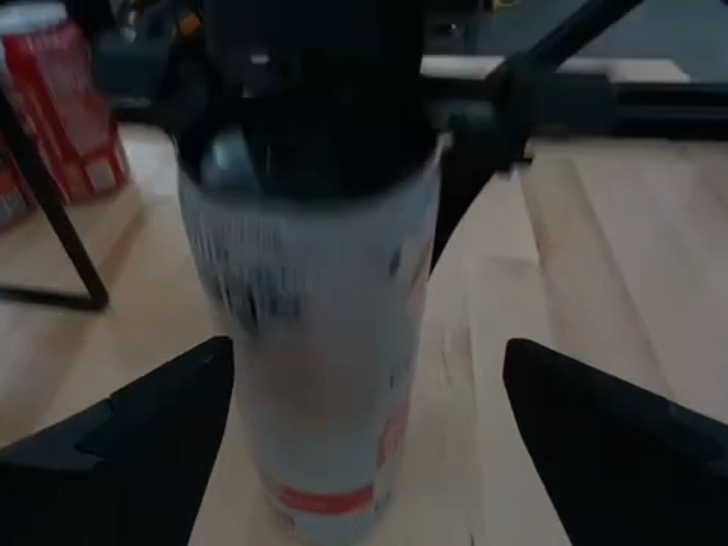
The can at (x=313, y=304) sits 106 mm from the camera.
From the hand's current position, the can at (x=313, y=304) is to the left.
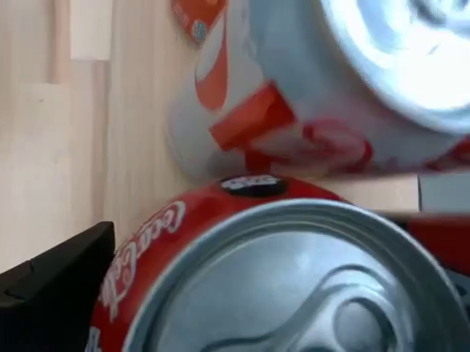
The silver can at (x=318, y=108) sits 63 mm from the camera.
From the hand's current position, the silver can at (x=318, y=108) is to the right.
